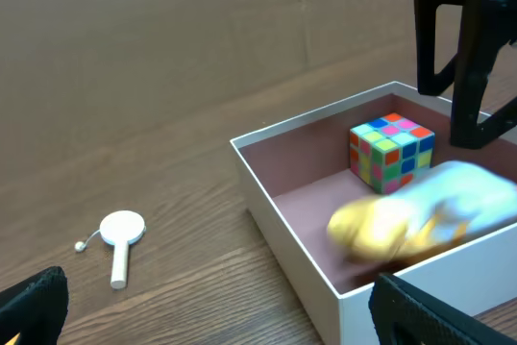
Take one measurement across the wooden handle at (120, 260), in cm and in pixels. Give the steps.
True size ≈ 5.1 cm
Edges: (118, 289), (122, 241)
Size in pixels = √((122 - 118)² + (289 - 241)²) = 48 px
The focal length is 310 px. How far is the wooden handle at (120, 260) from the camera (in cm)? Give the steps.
Distance = focal length · true size / size in pixels = 310 · 5.1 / 48 = 32.9 cm
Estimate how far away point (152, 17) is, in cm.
50.7
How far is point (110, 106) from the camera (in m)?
0.557
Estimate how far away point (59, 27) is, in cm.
47.8
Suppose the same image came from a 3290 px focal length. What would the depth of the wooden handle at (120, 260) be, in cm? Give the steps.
Distance = focal length · true size / size in pixels = 3290 · 5.1 / 48 = 349.6 cm
